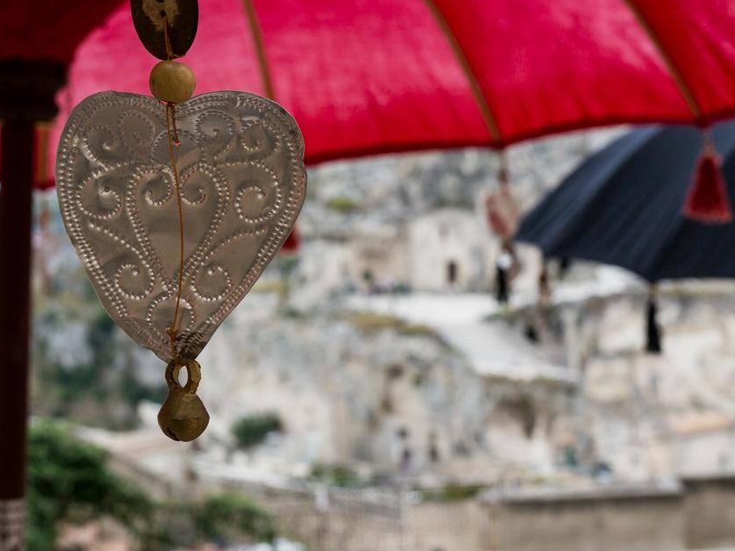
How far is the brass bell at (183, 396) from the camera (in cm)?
77.1
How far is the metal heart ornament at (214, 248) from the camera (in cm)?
85.8
